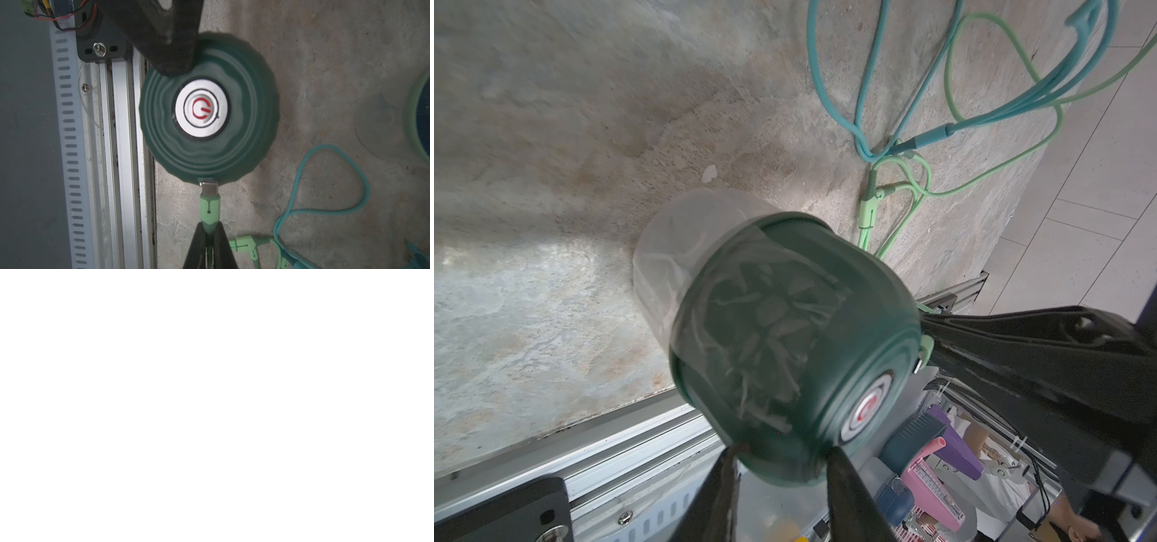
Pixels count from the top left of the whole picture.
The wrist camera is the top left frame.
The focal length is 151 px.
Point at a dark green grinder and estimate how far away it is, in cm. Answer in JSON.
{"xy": [209, 151], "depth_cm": 7.5}
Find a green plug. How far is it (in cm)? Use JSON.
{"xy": [210, 204], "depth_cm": 7.9}
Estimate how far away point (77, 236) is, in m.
0.228
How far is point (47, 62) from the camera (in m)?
0.214
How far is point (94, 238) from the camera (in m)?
0.222
